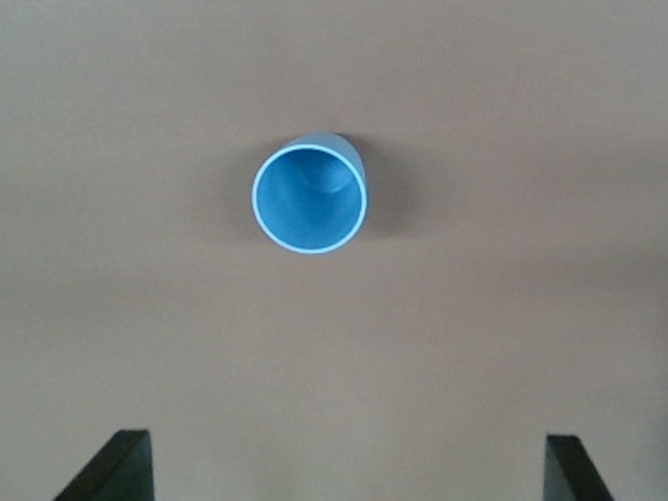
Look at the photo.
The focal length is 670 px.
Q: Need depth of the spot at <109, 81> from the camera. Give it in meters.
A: Somewhere near 0.553 m.
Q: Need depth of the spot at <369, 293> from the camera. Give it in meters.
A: Somewhere near 0.599 m.
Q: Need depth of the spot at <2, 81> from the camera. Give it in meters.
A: Somewhere near 0.563 m.
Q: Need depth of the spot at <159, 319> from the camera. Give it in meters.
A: Somewhere near 0.630 m.
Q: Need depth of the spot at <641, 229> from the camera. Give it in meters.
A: Somewhere near 0.552 m.
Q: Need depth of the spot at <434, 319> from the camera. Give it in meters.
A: Somewhere near 0.602 m.
